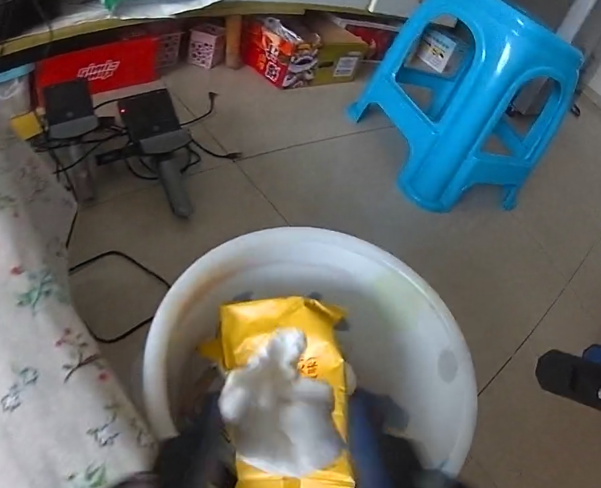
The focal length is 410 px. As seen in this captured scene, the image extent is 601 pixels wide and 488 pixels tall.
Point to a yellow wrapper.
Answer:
(280, 317)

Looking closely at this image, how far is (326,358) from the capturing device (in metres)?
0.140

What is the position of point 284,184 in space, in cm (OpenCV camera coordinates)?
(-2.9, -11.1, 76.4)

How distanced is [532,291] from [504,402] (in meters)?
0.309

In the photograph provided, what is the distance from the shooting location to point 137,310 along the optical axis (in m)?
0.522

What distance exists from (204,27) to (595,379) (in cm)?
104.6

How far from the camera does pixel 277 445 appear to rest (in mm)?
116

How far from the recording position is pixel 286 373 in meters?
0.132

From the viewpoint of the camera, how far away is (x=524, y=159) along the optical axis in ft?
2.838

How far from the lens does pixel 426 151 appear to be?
2.630 feet

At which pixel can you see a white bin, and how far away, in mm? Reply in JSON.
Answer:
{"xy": [434, 310], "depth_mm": 248}

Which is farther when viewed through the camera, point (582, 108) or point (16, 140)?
point (582, 108)

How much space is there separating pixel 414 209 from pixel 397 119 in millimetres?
202

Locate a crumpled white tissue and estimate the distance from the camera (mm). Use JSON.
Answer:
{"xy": [280, 384], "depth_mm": 127}

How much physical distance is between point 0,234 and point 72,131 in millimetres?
465

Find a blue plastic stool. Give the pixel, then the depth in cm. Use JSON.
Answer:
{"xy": [481, 95], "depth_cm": 69.1}

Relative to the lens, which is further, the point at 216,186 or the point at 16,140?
the point at 216,186

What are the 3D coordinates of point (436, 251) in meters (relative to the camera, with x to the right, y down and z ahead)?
(0.262, 0.010, 0.771)

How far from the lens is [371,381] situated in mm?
319

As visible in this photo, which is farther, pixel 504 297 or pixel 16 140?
pixel 504 297

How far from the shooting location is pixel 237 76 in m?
0.991
